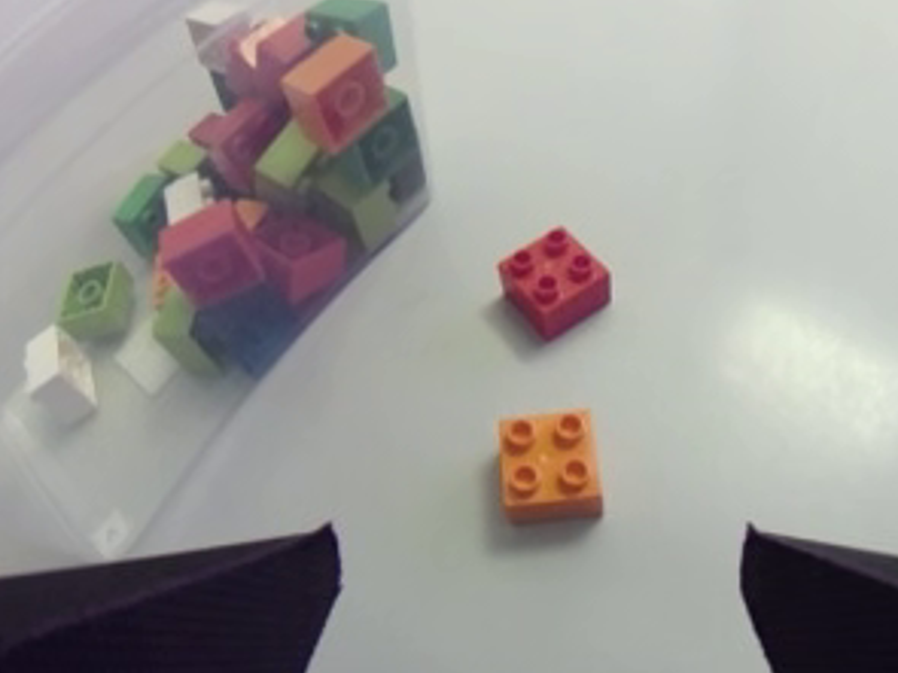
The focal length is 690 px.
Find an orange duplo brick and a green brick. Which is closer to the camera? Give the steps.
Orange duplo brick: at (549, 461), depth ≈ 22.1 cm
Green brick: at (95, 303), depth ≈ 17.6 cm
Compare the depths: 17.6 < 22.1
Closer: green brick
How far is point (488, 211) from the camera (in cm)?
30.6
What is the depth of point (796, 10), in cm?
37.7
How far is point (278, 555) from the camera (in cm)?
8.6
